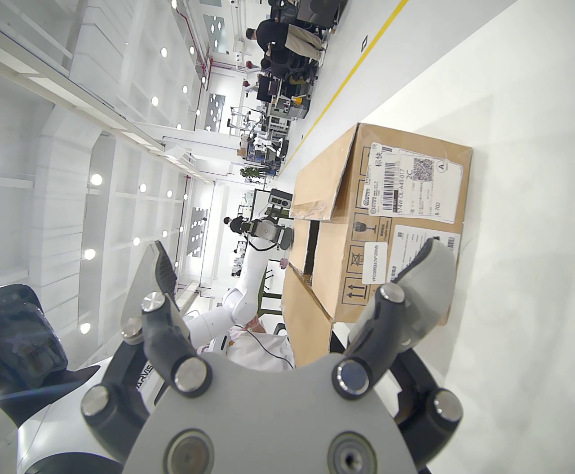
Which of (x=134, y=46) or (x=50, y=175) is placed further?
(x=134, y=46)

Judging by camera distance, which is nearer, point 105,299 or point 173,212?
point 105,299

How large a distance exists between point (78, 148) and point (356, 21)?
17.142 feet

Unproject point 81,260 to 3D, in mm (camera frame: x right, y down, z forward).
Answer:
(-4188, 692, 4341)

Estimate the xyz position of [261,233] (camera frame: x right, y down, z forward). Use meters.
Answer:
(-0.050, 0.015, 0.573)

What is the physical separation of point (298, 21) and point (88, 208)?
5523 millimetres

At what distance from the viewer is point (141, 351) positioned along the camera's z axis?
0.07 m

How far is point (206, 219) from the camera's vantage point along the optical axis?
737.2 cm

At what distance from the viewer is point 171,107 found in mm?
5942

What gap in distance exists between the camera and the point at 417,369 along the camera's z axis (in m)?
0.08

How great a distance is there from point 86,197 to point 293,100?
4.74 m

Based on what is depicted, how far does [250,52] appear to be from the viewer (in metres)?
5.93

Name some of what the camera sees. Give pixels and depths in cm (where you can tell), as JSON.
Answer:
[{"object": "white shipping label", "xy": [412, 181], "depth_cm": 25.6}, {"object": "plain white tabletop", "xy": [516, 201]}]

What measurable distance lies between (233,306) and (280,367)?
14.43 inches

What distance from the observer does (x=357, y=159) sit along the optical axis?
9.60 inches

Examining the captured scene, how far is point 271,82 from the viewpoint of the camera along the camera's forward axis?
14.019 ft

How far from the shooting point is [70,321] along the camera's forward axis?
406.1 cm

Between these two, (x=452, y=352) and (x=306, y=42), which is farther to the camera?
(x=306, y=42)
